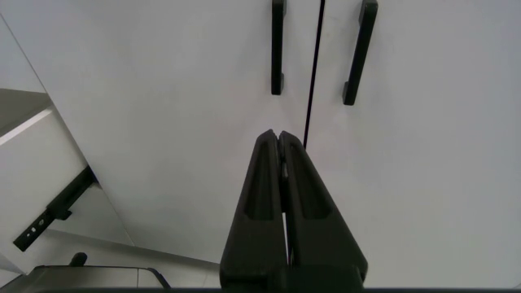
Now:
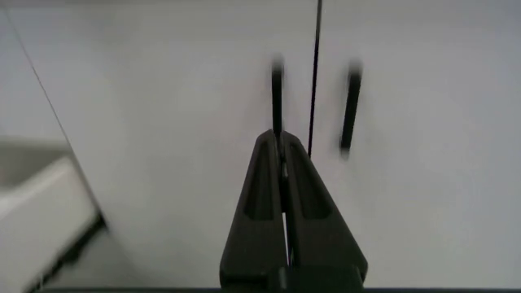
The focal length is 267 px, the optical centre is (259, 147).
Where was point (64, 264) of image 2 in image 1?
[56, 219]
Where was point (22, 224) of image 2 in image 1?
[2, 178]
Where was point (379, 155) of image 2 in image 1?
[387, 105]
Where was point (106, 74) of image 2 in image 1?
out of view
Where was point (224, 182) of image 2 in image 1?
[216, 135]
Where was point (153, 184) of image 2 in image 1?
[140, 137]
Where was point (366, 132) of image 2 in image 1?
[375, 79]
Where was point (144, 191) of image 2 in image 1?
[131, 144]
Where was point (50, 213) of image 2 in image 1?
[32, 167]
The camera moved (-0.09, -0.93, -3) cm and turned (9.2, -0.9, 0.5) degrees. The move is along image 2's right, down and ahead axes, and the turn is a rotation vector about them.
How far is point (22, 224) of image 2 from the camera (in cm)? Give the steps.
In image 1: (2, 178)
Lens distortion: small
Without the rotation = (2, 178) rotated by (-9.2, 0.9, -0.5) degrees = (2, 224)
Parallax in x = 2 - 22 = -20 px
Pixels from centre = 2 - 259 = -257 px
Depth = (focal length * move right - pixels from centre * move ahead) / parallax = (267 * (-0.09) - (-257) * (-3)) / (-20) = (-24.03 - 771) / (-20) = -795.03 / (-20) = 39.8 cm
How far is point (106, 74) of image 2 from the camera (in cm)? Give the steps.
In image 1: out of view, so can't triangulate
Depth by eye ≈ 34.7 cm
